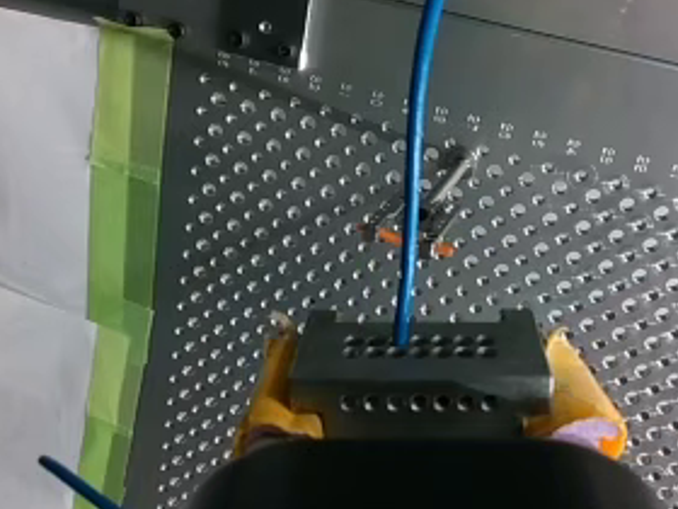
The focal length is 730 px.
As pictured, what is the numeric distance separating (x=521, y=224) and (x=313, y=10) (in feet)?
0.582

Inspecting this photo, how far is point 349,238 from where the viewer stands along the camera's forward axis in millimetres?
474

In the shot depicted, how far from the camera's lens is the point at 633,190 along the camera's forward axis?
411 mm

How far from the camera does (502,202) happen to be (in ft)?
1.432

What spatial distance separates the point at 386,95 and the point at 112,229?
0.719 feet

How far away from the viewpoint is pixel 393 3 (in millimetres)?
420

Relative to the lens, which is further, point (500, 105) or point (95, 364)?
point (95, 364)

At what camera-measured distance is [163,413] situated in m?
0.565

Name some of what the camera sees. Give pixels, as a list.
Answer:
- black block (420, 357)

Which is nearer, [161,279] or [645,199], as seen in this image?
[645,199]

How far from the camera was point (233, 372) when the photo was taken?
535 millimetres

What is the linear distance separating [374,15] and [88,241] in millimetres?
260

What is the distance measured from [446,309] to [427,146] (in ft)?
0.349

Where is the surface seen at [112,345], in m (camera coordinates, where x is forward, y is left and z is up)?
(0.559, 0.166, -0.067)

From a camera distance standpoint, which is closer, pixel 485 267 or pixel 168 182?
pixel 485 267

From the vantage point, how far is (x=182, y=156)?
49.2 centimetres

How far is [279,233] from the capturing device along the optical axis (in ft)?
1.603

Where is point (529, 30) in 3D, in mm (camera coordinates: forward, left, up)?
(402, -106, 125)
